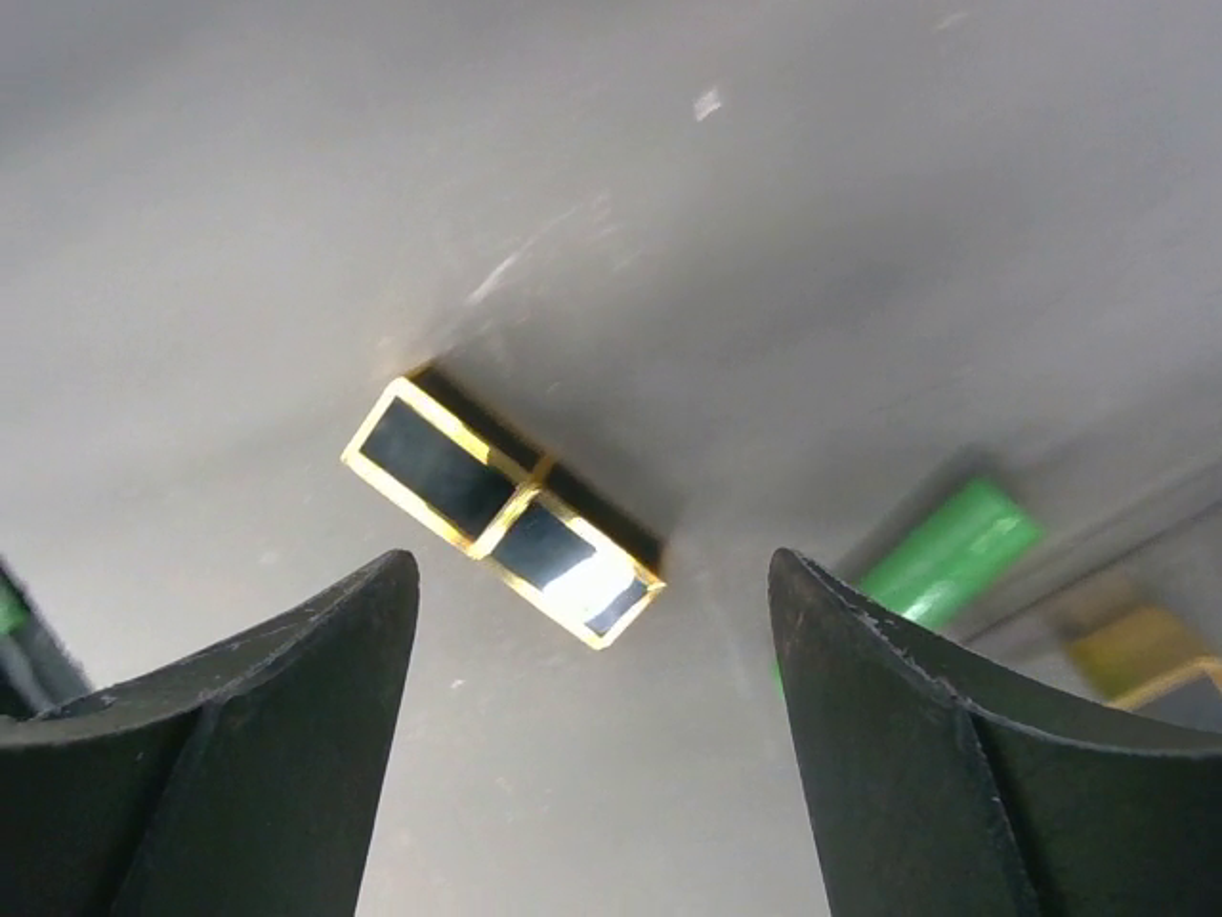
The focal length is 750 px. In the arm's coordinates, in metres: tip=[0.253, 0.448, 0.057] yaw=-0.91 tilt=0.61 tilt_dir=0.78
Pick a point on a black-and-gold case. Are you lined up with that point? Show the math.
Black-and-gold case: pixel (506, 514)
Where the gripper would land if lowered straight down: (601, 530)
Gap right in the picture ≈ -0.021 m
Gap up in the picture ≈ 0.004 m
Picture right, in the arm's axes = (cos(yaw), sin(yaw)) = (cos(-0.91), sin(-0.91)) = (0.614, -0.790)
Picture up, in the arm's axes = (-sin(yaw), cos(yaw)) = (0.790, 0.614)
Move = gap right × picture right + gap up × picture up = -0.021 × (0.614, -0.790) + 0.004 × (0.790, 0.614) = (-0.010, 0.019) m
New position = tip + move = (0.253, 0.448) + (-0.010, 0.019) = (0.243, 0.467) m
Length of the move = √((-0.010)² + 0.019²) = 0.021 m
Lined up (within 0.02 m)? 0.021 ≥ 0.02, so no
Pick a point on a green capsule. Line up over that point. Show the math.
Green capsule: pixel (951, 551)
Where the gripper would land if lowered straight down: (601, 530)
Gap right in the picture ≈ 0.078 m
Gap up in the picture ≈ -0.002 m
Picture right, in the arm's axes = (cos(yaw), sin(yaw)) = (cos(-0.91), sin(-0.91)) = (0.614, -0.790)
Picture up, in the arm's axes = (-sin(yaw), cos(yaw)) = (0.790, 0.614)
Move = gap right × picture right + gap up × picture up = 0.078 × (0.614, -0.790) + (-0.002) × (0.790, 0.614) = (0.046, -0.063) m
New position = tip + move = (0.253, 0.448) + (0.046, -0.063) = (0.299, 0.385) m
Length of the move = √(0.046² + (-0.063)²) = 0.078 m
Lined up before the move (within 0.02 m)? 0.078 ≥ 0.02, so no
